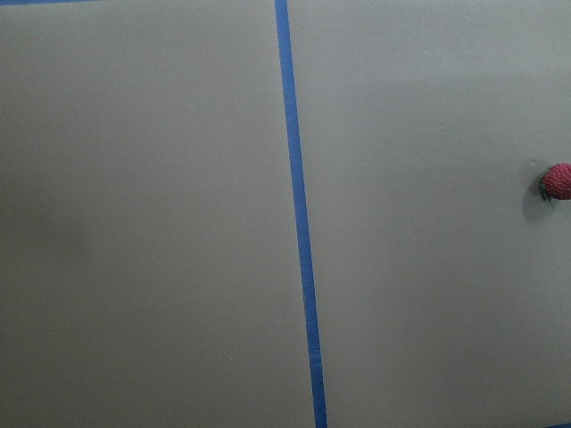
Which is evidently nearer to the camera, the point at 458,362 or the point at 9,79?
the point at 9,79

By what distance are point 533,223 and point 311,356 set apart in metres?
0.219

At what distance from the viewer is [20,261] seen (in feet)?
1.018

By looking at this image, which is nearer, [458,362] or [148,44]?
[148,44]

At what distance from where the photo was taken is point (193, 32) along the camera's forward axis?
0.322m

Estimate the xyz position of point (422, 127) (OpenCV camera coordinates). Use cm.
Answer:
(11.3, -7.4, 34.2)

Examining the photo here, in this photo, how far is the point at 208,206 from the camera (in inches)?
12.79

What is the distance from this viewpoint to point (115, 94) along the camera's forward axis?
0.317 meters

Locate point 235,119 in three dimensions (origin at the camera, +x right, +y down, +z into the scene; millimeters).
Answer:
(-40, -77, 326)

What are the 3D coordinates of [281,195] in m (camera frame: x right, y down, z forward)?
(-0.004, -0.017, 0.331)

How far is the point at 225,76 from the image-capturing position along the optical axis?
1.066 feet

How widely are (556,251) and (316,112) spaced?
9.39 inches

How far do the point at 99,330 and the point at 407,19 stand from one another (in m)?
0.348

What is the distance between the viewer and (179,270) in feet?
1.060

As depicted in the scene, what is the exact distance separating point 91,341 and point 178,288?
0.076m

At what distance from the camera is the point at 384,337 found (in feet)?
1.118

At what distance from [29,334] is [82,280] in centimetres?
5.6

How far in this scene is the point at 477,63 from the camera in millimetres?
347

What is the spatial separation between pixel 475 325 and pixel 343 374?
12.0cm

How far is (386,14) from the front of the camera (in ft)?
1.109
